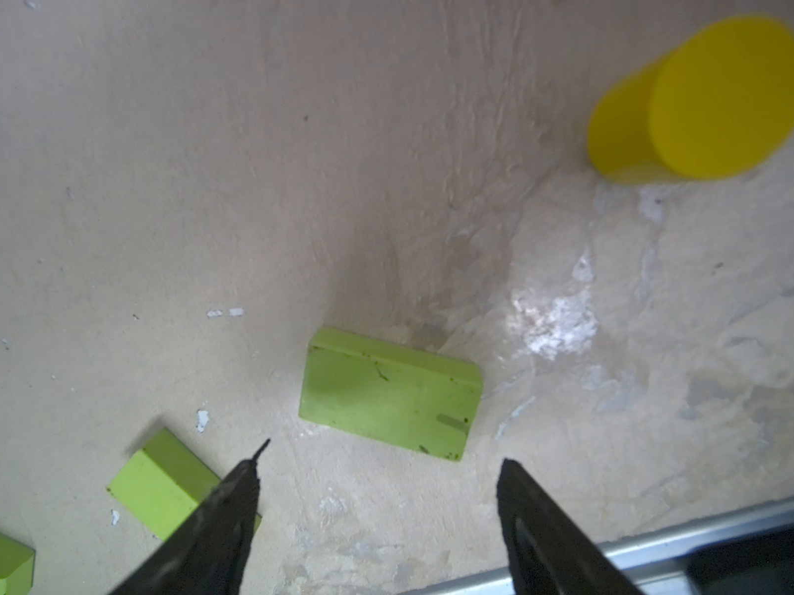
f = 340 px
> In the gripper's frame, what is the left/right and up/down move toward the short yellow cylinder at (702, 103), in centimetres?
right by 6.9 / up by 8.9
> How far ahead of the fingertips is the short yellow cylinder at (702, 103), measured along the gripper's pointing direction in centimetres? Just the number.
1.7
